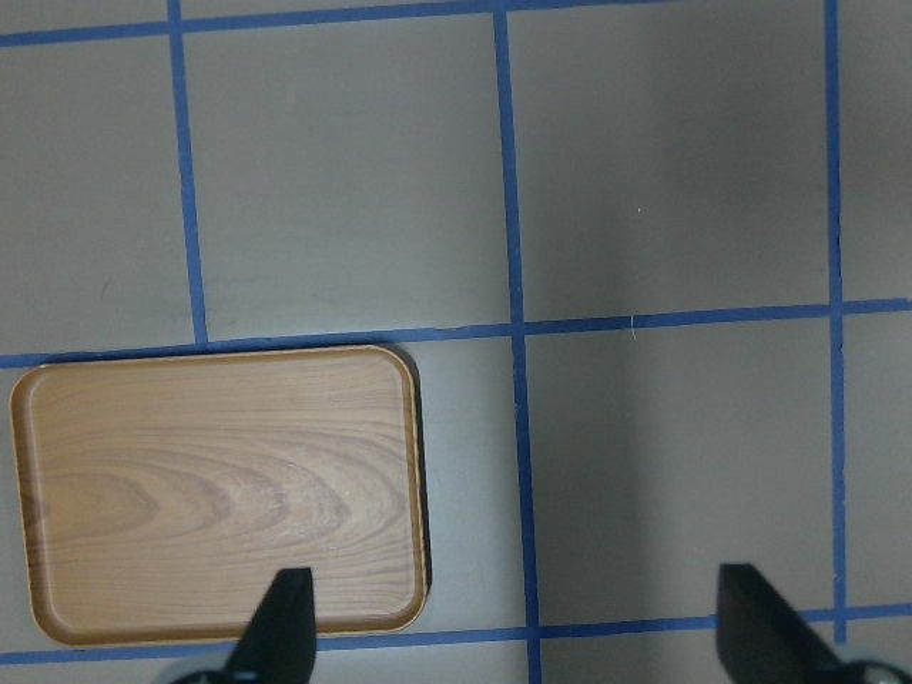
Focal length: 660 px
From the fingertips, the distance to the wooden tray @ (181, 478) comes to 42.4 centimetres.
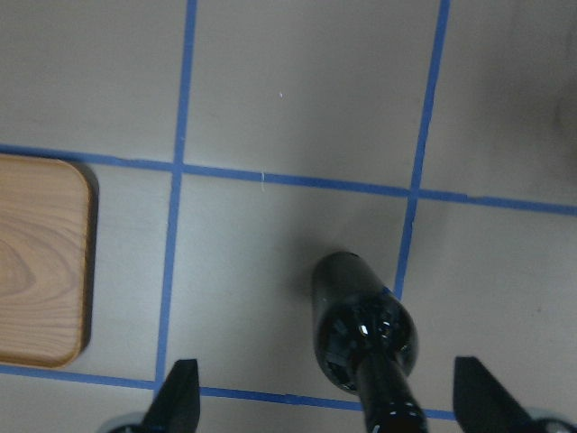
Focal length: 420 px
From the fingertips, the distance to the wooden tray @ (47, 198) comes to 38.4 centimetres.
